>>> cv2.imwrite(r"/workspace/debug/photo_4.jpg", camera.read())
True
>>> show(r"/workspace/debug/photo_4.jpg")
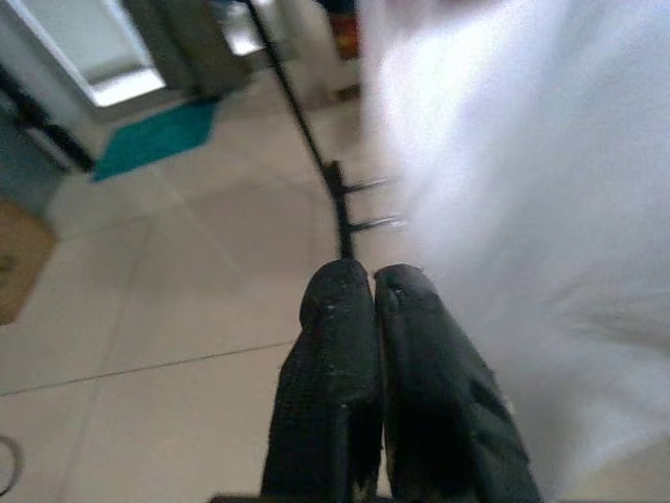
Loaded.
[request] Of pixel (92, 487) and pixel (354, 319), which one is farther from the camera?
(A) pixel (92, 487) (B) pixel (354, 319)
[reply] (A) pixel (92, 487)
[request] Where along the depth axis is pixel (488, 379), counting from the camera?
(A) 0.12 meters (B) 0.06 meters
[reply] (B) 0.06 meters
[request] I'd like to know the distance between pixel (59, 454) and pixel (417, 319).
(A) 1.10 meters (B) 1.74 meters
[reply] (A) 1.10 meters
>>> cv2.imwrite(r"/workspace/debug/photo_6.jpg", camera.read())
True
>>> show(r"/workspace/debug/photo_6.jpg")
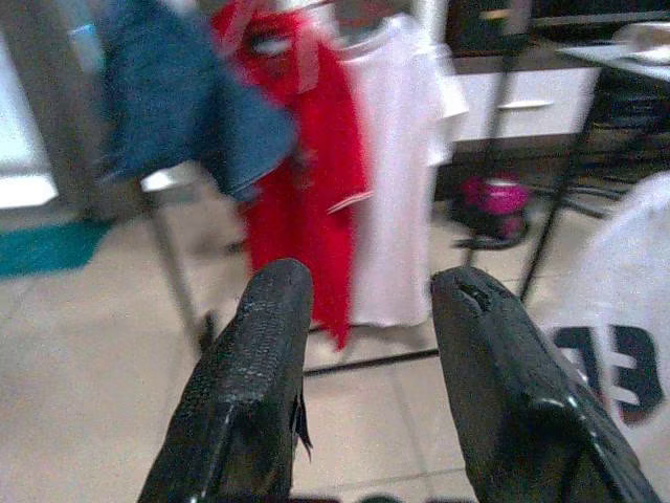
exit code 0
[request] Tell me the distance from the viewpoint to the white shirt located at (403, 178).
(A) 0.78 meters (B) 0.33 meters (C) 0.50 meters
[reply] (A) 0.78 meters
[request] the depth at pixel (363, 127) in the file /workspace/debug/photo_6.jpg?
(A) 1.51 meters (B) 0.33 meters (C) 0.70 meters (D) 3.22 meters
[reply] (C) 0.70 meters
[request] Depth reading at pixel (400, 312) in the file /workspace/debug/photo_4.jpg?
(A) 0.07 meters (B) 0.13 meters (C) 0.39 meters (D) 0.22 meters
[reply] (A) 0.07 meters
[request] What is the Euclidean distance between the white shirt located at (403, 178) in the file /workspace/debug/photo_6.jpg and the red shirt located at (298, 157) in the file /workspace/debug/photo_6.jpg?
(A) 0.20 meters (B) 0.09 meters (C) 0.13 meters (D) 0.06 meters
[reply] (A) 0.20 meters
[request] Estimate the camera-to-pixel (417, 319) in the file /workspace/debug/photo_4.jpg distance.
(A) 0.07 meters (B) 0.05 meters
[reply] (A) 0.07 meters
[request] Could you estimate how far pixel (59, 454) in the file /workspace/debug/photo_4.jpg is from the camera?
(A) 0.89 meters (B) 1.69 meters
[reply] (A) 0.89 meters
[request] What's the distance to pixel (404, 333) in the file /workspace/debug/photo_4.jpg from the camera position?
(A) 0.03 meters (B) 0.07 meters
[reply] (B) 0.07 meters
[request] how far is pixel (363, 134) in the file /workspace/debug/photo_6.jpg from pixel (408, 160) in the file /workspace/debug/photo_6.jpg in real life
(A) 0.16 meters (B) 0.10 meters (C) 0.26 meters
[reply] (B) 0.10 meters
